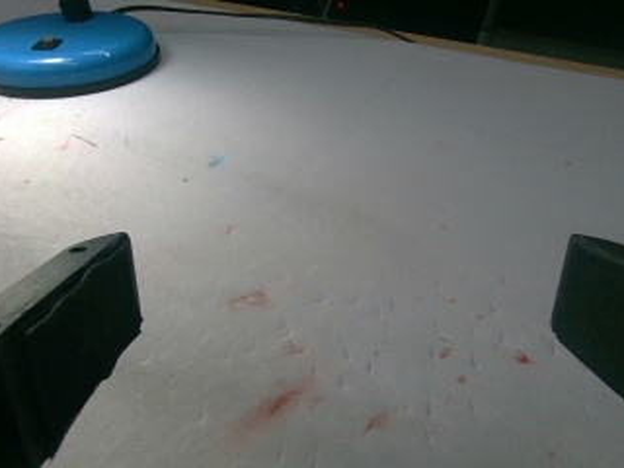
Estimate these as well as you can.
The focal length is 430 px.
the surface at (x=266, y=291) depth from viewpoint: 170 millimetres.
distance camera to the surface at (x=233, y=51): 379 millimetres.
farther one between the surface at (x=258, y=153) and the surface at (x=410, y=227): The surface at (x=258, y=153).
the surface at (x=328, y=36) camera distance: 424 millimetres.
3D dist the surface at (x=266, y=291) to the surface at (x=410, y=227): 78 millimetres.
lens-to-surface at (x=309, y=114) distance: 291 millimetres.
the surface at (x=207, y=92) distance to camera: 313 millimetres.
